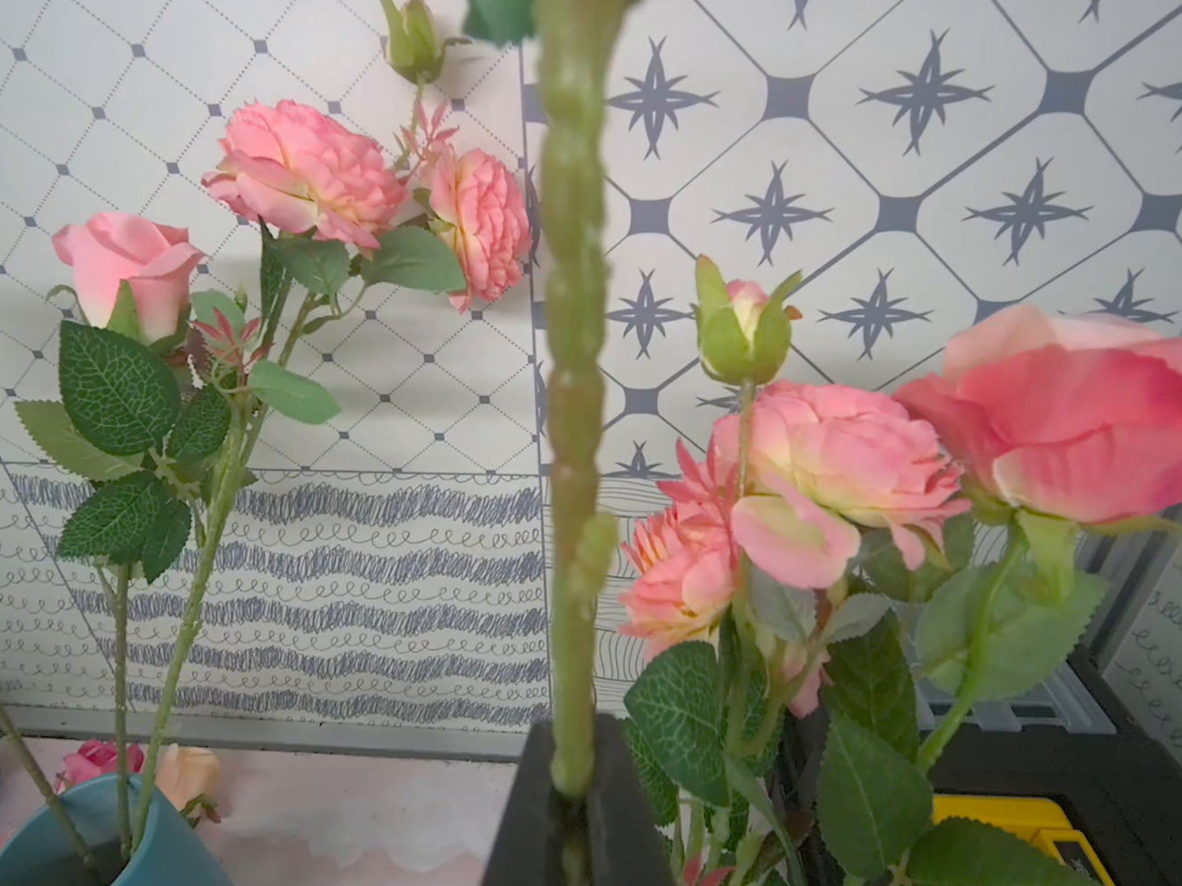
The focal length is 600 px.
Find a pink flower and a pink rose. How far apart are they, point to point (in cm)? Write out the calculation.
Pink flower: at (305, 176), depth: about 22.8 cm
Pink rose: at (1088, 414), depth: about 15.2 cm
Gap across the image: about 24.5 cm
Depth gap = 22.8 - 15.2 = 7.6 cm
Straight-line distance = sqrt(gap across the image^2 + depth gap^2) = sqrt(24.5^2 + 7.6^2) = 25.7 cm
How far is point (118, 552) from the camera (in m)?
0.262
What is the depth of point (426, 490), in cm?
44.2
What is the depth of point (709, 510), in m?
0.190
